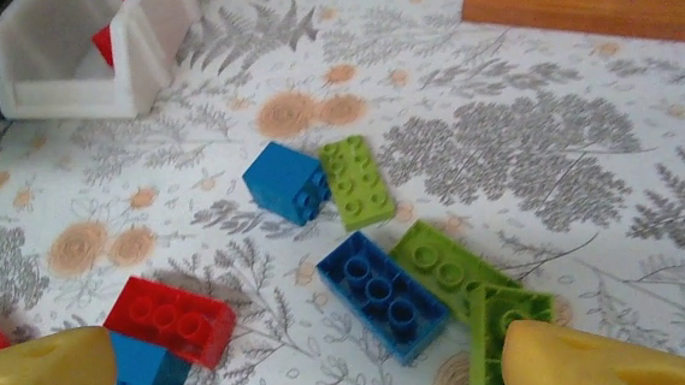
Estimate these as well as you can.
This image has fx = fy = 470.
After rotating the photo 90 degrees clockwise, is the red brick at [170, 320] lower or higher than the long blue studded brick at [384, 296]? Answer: higher
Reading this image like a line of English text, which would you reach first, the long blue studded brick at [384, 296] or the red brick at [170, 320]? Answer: the red brick
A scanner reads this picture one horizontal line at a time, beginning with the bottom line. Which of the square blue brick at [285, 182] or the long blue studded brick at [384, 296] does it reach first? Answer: the long blue studded brick
